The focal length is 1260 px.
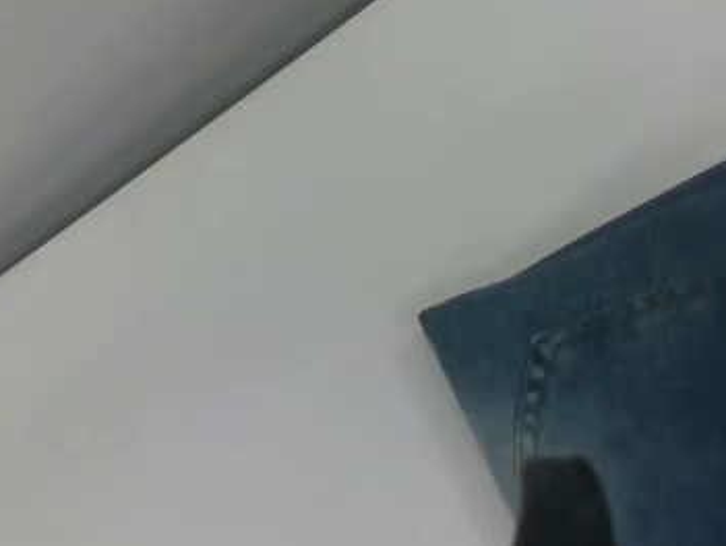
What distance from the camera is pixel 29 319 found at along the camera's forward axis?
51.0 cm

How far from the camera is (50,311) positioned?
1.672ft

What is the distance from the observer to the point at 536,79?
19.37 inches

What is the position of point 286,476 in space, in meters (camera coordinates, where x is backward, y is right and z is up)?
(-0.464, -0.028, -0.074)

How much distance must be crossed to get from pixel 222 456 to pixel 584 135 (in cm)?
18.2

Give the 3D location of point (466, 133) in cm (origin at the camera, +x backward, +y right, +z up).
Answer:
(-49.7, 4.1, 5.5)

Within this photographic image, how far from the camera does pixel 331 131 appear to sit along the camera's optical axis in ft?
1.686

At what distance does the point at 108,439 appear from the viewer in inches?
19.01

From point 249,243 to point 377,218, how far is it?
52mm

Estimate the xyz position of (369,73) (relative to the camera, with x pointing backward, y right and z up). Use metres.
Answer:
(-0.518, 0.003, 0.082)

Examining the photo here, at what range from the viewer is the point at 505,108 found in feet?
1.622

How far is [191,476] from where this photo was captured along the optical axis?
471 mm

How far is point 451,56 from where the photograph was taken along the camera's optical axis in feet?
1.665

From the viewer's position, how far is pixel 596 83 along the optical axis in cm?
48.3

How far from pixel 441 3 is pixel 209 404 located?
0.612ft

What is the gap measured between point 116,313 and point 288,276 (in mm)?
69

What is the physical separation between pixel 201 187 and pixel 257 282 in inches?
1.96
